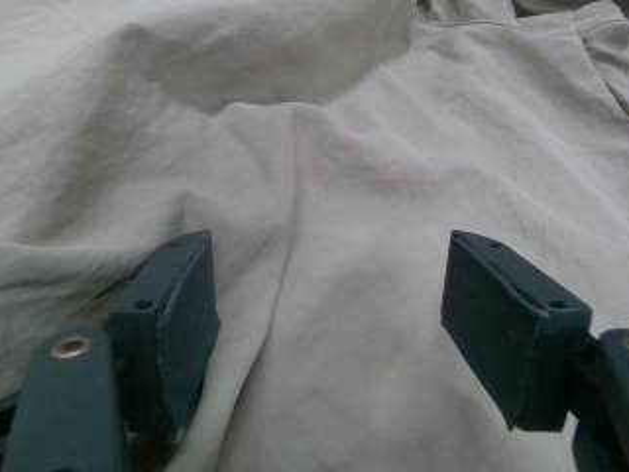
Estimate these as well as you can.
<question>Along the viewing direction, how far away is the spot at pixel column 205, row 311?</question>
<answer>roughly 0.082 meters</answer>
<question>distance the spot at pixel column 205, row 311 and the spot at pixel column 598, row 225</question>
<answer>roughly 0.139 meters</answer>
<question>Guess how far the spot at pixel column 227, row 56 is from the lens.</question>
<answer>roughly 0.124 meters</answer>
